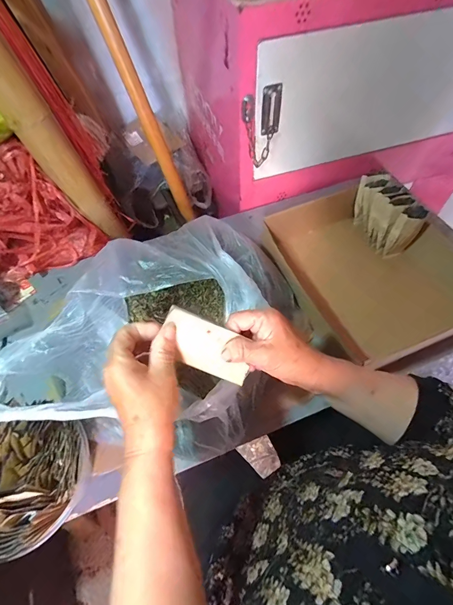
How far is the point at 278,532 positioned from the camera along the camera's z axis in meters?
0.298

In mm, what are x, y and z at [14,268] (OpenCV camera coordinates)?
(-420, -67, 613)

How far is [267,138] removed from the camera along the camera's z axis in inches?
24.08

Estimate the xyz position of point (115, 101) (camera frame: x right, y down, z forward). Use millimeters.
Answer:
(-348, -631, 974)

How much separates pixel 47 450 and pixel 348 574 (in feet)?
1.085

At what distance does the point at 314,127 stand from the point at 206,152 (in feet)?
1.045

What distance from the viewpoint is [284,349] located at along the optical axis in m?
0.317

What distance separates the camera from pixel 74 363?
0.392 metres

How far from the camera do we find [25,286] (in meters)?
0.627

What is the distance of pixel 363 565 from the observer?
0.666ft

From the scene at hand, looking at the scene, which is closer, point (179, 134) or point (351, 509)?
point (351, 509)

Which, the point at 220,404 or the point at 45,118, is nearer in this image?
the point at 220,404

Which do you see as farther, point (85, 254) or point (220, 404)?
point (85, 254)

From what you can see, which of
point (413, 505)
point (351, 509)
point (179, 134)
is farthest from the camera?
point (179, 134)

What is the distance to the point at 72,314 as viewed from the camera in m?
0.415

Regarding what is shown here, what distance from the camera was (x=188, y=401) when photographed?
1.313 feet

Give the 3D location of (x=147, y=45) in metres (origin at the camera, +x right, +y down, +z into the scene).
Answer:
(-0.227, -0.742, 0.894)

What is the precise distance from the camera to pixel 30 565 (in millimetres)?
642

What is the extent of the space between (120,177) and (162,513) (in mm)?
1015

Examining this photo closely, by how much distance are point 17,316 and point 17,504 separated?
0.362 meters

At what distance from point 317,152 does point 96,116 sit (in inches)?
27.08

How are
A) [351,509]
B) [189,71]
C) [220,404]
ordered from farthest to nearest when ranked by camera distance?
1. [189,71]
2. [220,404]
3. [351,509]

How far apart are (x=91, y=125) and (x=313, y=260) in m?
0.678
